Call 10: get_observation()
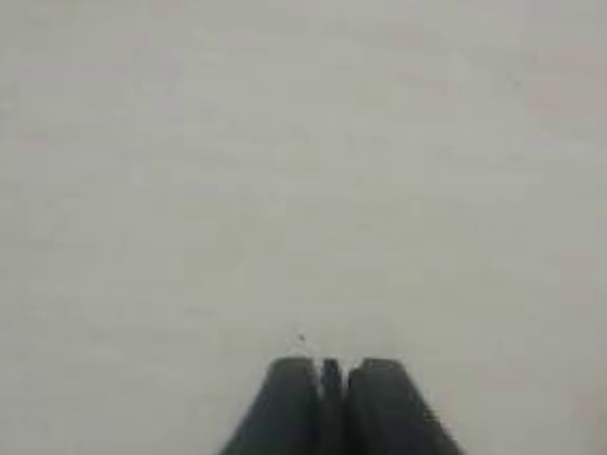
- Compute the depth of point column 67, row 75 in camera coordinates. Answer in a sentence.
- The depth at point column 67, row 75 is 48.4 centimeters.
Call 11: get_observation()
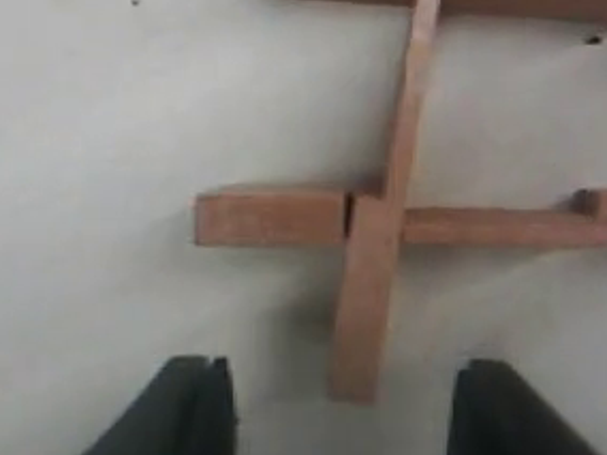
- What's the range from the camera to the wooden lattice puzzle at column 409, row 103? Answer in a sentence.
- From the viewpoint of this photo, the wooden lattice puzzle at column 409, row 103 is 12.4 centimeters away.
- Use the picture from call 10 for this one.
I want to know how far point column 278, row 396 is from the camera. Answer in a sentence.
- Point column 278, row 396 has a depth from the camera of 10.6 centimeters.
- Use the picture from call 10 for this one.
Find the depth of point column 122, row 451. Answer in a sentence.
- Measured from the camera, point column 122, row 451 is 32.8 centimeters away.
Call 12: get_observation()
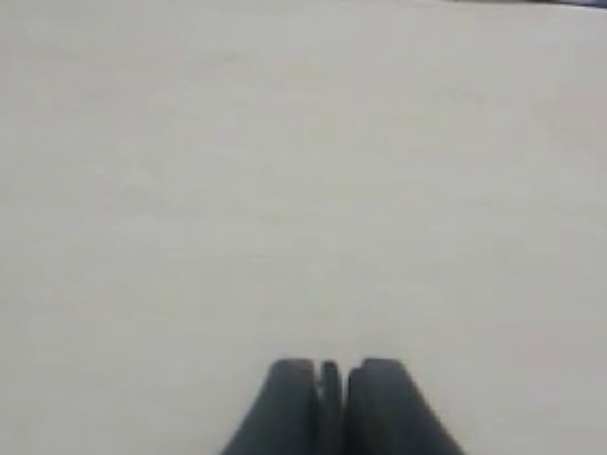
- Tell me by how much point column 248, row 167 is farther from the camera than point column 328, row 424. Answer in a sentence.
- The front-to-back separation from point column 328, row 424 back to point column 248, row 167 is 39.1 centimeters.
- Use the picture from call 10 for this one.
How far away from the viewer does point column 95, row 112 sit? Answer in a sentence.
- Point column 95, row 112 is at a depth of 46.5 centimeters.
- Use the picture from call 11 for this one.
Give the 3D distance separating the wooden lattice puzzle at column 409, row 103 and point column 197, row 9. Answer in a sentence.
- Taking depth into account, the wooden lattice puzzle at column 409, row 103 and point column 197, row 9 are 3.9 centimeters apart.
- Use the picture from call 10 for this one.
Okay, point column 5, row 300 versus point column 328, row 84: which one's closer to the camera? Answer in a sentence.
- Between point column 5, row 300 and point column 328, row 84, the one closer to the camera is point column 5, row 300.
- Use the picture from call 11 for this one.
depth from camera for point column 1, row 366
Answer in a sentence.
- Point column 1, row 366 appears at a camera distance of 15.4 centimeters.
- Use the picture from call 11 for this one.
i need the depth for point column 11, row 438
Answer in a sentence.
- The camera sees point column 11, row 438 at a depth of 15.4 centimeters.
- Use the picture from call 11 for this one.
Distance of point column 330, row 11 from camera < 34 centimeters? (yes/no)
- Yes.
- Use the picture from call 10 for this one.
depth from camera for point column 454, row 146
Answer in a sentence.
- The camera sees point column 454, row 146 at a depth of 48.7 centimeters.
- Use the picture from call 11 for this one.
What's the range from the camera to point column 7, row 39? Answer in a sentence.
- Point column 7, row 39 is at a depth of 15.0 centimeters.
